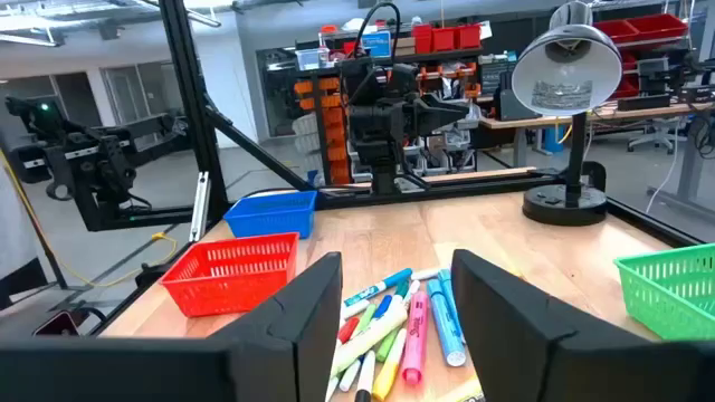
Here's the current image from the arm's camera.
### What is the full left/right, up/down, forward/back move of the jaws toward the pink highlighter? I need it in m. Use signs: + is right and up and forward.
[+0.036, -0.183, +0.147]

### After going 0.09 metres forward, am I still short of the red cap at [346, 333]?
yes

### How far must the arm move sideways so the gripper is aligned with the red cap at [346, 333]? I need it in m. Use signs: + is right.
-0.024

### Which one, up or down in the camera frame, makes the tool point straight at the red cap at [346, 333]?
down

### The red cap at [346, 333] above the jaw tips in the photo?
no

